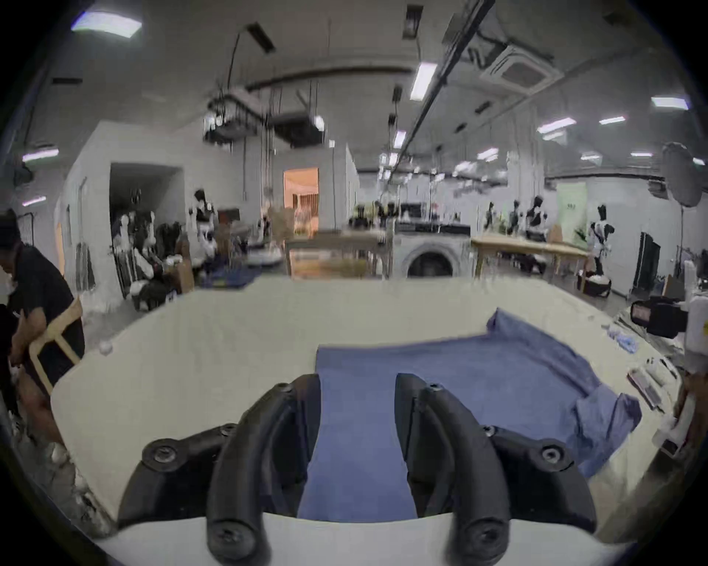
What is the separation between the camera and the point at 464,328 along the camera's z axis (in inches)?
21.18

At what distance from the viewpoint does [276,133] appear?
168.59 inches

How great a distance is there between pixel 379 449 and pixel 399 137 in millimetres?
7600

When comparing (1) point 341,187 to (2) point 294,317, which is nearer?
(2) point 294,317

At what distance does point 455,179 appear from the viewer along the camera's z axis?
722.6 centimetres

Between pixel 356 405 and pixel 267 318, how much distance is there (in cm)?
40.6

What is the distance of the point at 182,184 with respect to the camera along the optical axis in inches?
129.85

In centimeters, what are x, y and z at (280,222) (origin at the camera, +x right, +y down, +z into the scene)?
(-55.9, -46.4, 147.6)

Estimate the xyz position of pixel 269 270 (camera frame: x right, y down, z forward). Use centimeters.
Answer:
(-152.4, -24.0, 357.0)

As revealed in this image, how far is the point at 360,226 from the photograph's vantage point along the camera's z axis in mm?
2754

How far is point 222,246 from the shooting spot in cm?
395.1

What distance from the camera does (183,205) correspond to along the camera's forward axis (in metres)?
3.437

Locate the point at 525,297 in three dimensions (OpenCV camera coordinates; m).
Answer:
(0.738, 0.062, 0.713)

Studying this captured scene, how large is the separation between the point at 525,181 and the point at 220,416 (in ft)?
24.890

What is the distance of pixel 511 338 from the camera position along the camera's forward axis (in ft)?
1.414

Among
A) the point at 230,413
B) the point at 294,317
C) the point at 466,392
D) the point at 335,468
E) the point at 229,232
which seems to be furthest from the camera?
the point at 229,232

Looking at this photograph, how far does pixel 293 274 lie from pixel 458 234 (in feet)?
4.492

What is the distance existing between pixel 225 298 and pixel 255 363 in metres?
0.476

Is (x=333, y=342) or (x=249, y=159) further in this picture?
(x=249, y=159)

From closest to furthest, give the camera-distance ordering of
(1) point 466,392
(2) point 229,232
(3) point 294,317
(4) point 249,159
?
(1) point 466,392
(3) point 294,317
(2) point 229,232
(4) point 249,159

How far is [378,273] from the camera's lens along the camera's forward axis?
1801 mm

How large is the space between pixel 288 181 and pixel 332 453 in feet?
22.781

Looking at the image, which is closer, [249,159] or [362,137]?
[249,159]
